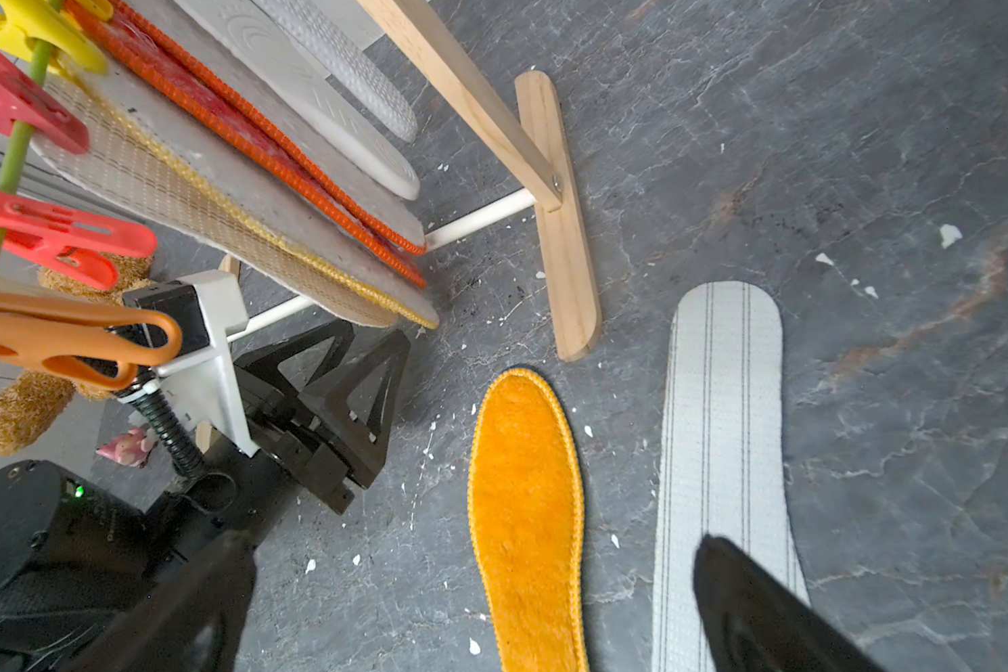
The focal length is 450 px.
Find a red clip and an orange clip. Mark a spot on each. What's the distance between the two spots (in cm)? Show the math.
Red clip: pixel (59, 237), depth ≈ 14.4 cm
Orange clip: pixel (28, 331), depth ≈ 12.6 cm
Offset across the image ≈ 2.8 cm
Depth offset = 14.4 - 12.6 = 1.8 cm
Total distance = sqrt(offset across the image^2 + depth offset^2) = sqrt(2.8^2 + 1.8^2) = 3.3 cm
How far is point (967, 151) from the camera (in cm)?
21.9
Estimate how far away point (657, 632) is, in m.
0.233
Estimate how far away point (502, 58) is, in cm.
41.3
